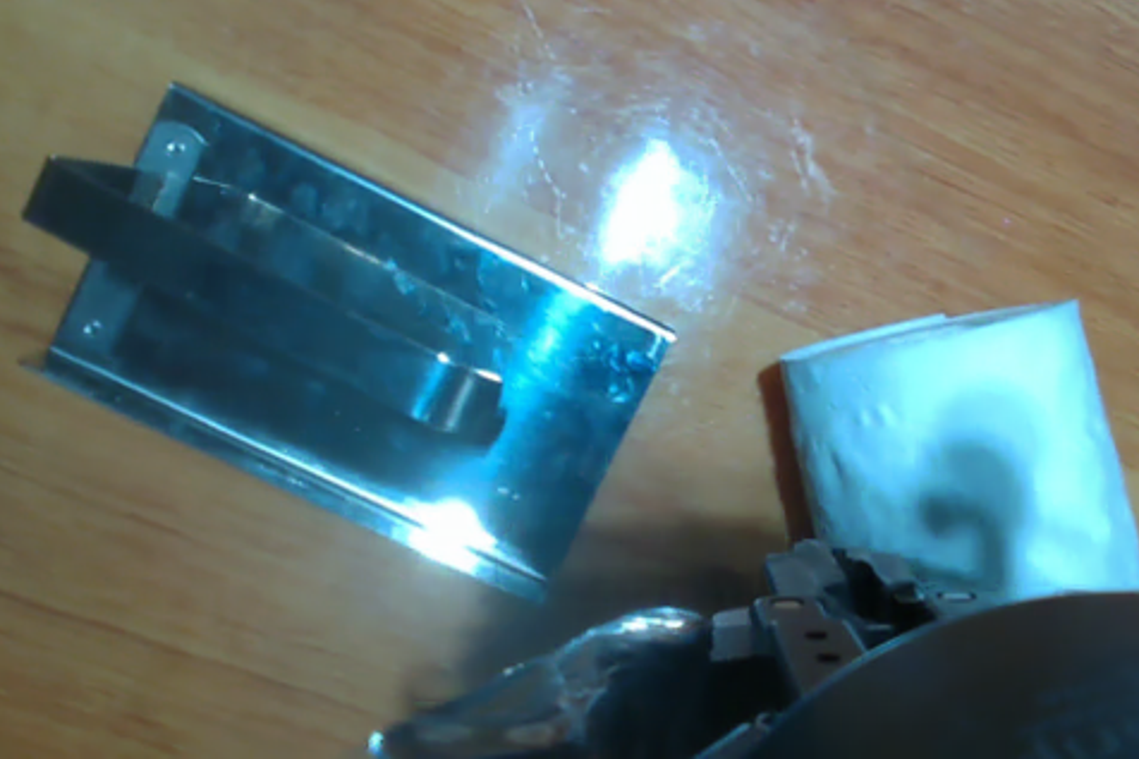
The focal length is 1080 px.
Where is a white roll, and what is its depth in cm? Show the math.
Pixel: (958, 458)
Opposite edges: (810, 504), (1108, 436)
Size in pixels = √((1108 − 810)² + (504 − 436)²) = 306 px
Real size ≈ 8.3 cm
Depth = focal length × real size ÷ size in pixels = 1080 × 8.3 ÷ 306 = 29.3 cm
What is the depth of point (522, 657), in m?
0.365
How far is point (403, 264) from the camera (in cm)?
35.9
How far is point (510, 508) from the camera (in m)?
0.363
